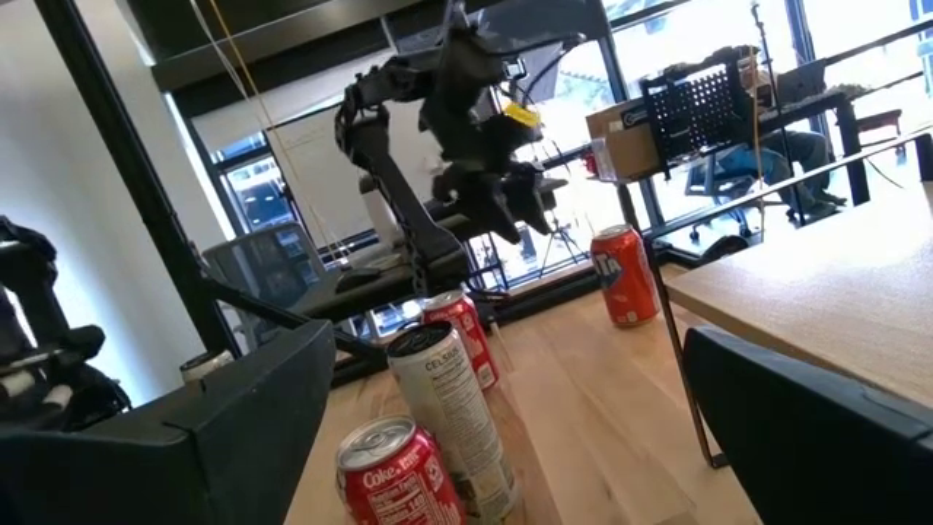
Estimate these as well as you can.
how big is the red can at (617, 248) lengthwise
approximately 12.8 centimeters
what depth is the red can at (617, 248) at
approximately 59.0 centimeters
How wide is the red can at (617, 248), for grasping purposes?
approximately 6.3 centimeters
